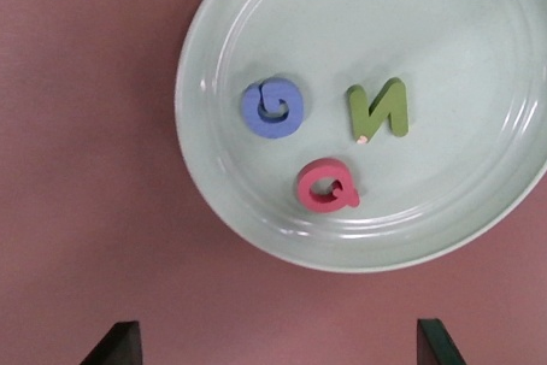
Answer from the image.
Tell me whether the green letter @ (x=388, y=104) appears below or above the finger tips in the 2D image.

The green letter @ (x=388, y=104) appears above the finger tips in the 2D image.

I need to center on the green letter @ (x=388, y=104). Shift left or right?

Right, as far as I can tell.

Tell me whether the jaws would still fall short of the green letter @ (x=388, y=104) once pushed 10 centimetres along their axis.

no

